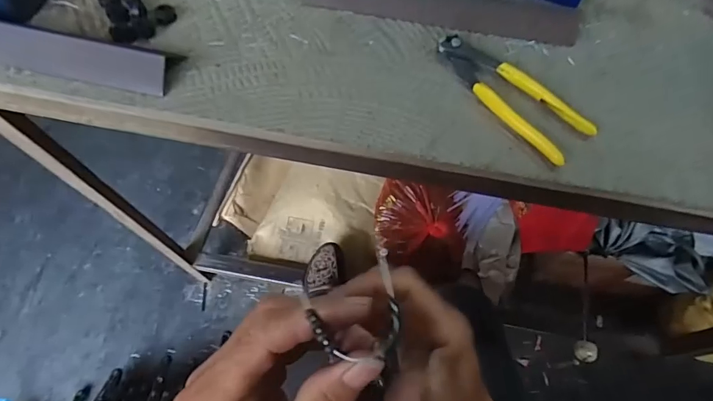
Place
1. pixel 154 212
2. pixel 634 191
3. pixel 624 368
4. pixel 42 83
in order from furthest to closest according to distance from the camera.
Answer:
pixel 154 212
pixel 624 368
pixel 42 83
pixel 634 191

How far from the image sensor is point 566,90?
0.40 metres

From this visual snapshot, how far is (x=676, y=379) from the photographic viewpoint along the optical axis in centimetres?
95.3

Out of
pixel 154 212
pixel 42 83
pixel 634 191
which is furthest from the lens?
pixel 154 212

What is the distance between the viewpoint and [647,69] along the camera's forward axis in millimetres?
402

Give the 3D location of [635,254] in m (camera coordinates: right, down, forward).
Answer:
(0.626, 0.122, 0.893)

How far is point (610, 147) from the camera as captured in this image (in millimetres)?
360

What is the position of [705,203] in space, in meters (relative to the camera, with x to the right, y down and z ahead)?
(0.304, 0.003, 0.340)

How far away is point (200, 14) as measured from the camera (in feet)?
1.44

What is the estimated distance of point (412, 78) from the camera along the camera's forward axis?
15.68 inches

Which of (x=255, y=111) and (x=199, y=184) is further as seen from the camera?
(x=199, y=184)

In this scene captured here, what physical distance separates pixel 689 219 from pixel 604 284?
0.82m

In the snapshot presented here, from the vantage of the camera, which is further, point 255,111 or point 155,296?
point 155,296

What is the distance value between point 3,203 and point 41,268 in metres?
0.31

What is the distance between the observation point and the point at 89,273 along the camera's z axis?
118.1 centimetres

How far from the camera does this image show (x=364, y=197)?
111.0 centimetres

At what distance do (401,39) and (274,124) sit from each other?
0.531 feet

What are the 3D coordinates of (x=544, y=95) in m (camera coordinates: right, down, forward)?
(0.175, -0.097, 0.372)

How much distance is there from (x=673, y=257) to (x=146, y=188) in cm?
140.4

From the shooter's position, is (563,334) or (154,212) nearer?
(563,334)

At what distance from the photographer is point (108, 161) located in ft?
4.40

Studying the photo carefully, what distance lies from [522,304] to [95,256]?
3.835ft

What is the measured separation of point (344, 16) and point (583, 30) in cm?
25.8
